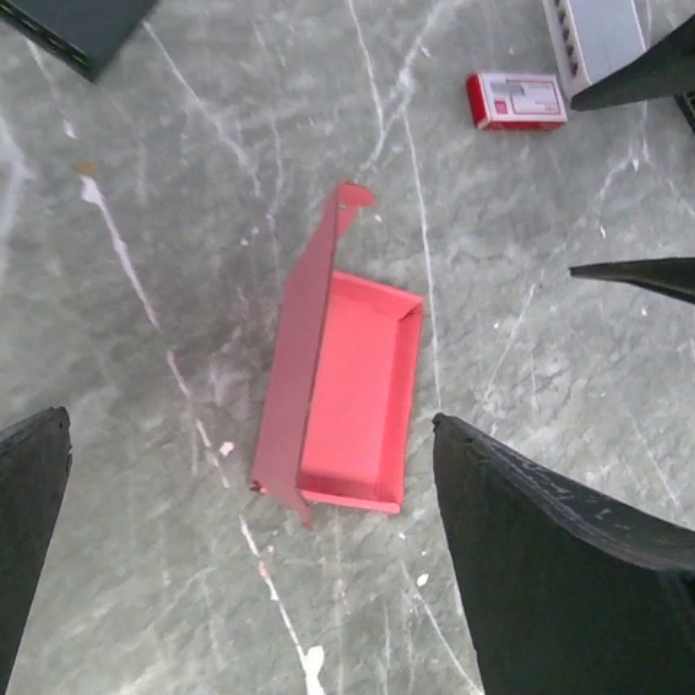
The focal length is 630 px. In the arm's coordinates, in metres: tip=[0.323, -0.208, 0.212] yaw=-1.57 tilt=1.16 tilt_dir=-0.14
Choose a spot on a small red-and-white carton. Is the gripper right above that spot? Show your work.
Small red-and-white carton: at (513, 100)
Going straight down, the gripper lands at: (144, 470)
Error right in the image ≈ 0.239 m
Error up in the image ≈ 0.264 m
Image right, in the arm's axes = (cos(yaw), sin(yaw)) = (cos(-1.57), sin(-1.57)) = (0.001, -1.000)
Image up, in the arm's axes = (-sin(yaw), cos(yaw)) = (1.000, 0.001)
Move = error right · image right + error up · image up = 0.239 · (0.001, -1.000) + 0.264 · (1.000, 0.001) = (0.264, -0.239) m
New position = tip + move = (0.323, -0.208) + (0.264, -0.239) = (0.587, -0.447) m
Distance to move = √(0.264² + (-0.239)²) = 0.356 m
Lined up (within 0.02 m)? 0.356 ≥ 0.02, so no
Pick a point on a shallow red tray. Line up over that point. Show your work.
Shallow red tray: at (338, 404)
Going straight down, the gripper lands at: (144, 470)
Error right in the image ≈ 0.111 m
Error up in the image ≈ 0.042 m
Image right, in the arm's axes = (cos(yaw), sin(yaw)) = (cos(-1.57), sin(-1.57)) = (0.001, -1.000)
Image up, in the arm's axes = (-sin(yaw), cos(yaw)) = (1.000, 0.001)
Move = error right · image right + error up · image up = 0.111 · (0.001, -1.000) + 0.042 · (1.000, 0.001) = (0.042, -0.111) m
New position = tip + move = (0.323, -0.208) + (0.042, -0.111) = (0.365, -0.319) m
Distance to move = √(0.042² + (-0.111)²) = 0.119 m
Lined up already (within 0.02 m)? 0.119 ≥ 0.02, so no
